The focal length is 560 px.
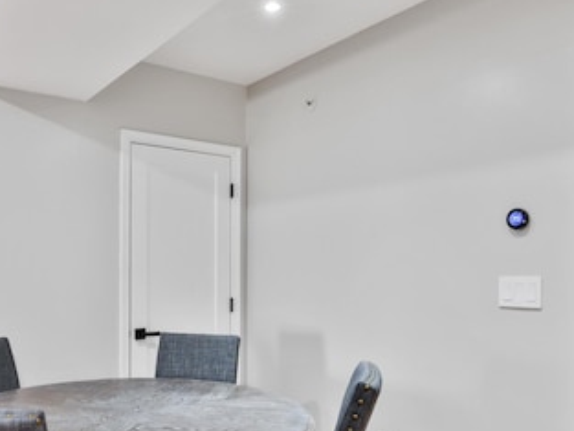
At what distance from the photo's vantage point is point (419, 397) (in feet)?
8.73

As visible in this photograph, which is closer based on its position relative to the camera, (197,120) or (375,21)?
(375,21)

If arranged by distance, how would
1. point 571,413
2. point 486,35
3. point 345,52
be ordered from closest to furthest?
point 571,413 < point 486,35 < point 345,52

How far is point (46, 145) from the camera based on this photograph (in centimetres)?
303

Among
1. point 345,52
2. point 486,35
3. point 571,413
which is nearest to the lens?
point 571,413

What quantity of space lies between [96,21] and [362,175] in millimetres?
1513

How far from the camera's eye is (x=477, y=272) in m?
2.52

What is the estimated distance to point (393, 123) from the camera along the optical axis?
116 inches

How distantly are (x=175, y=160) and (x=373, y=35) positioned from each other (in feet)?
4.39

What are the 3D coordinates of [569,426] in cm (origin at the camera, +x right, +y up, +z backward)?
(104, -80, -218)

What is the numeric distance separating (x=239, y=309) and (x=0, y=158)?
1730mm

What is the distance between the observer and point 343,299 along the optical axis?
3071 mm

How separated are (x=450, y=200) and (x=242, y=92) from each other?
1789 millimetres

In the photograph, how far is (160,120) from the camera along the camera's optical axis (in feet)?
11.5

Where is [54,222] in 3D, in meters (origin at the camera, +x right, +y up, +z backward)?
(-1.31, -0.04, -3.00)

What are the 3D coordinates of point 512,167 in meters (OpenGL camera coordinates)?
(0.90, 0.18, -2.45)

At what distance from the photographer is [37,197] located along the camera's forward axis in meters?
2.96

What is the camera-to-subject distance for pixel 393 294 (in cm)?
283

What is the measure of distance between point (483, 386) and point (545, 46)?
54.3 inches

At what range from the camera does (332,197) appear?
10.5 ft

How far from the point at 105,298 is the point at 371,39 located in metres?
2.02

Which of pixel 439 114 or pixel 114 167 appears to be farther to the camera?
pixel 114 167

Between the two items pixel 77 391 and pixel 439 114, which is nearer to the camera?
pixel 77 391
